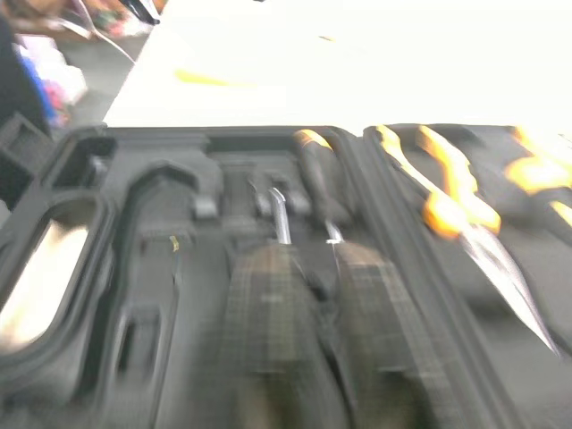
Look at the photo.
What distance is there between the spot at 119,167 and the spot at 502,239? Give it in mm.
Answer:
approx. 222 mm
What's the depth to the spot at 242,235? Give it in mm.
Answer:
approx. 195 mm
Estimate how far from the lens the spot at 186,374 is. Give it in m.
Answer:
approx. 0.129 m
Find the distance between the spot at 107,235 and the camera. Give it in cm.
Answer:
approx. 17.3 cm
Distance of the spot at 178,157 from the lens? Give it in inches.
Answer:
approx. 9.0 in
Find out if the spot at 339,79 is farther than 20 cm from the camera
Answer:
yes
